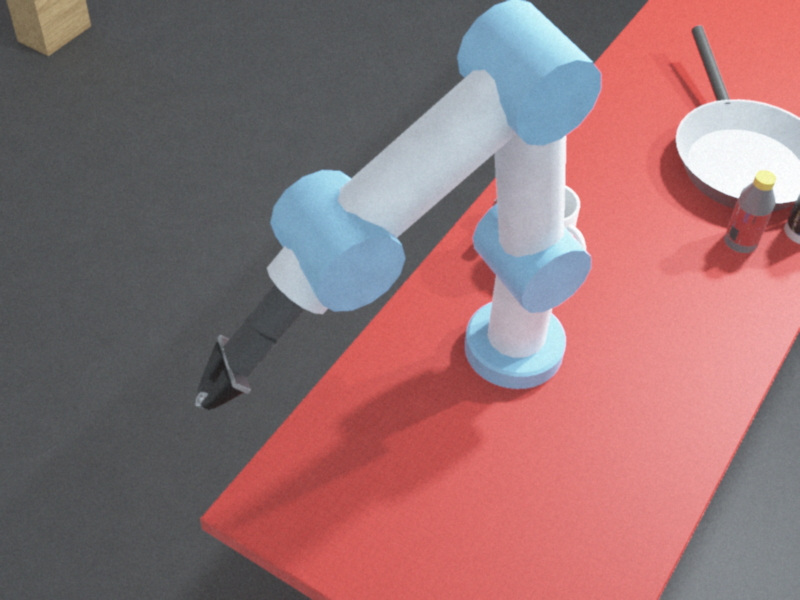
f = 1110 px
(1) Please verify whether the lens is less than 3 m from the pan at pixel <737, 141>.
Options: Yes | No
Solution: Yes
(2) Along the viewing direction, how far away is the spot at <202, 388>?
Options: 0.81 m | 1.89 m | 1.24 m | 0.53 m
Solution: 1.24 m
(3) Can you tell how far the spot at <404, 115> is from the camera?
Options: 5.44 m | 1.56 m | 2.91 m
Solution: 2.91 m
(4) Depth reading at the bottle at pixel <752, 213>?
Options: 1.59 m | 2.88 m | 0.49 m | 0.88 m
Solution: 1.59 m
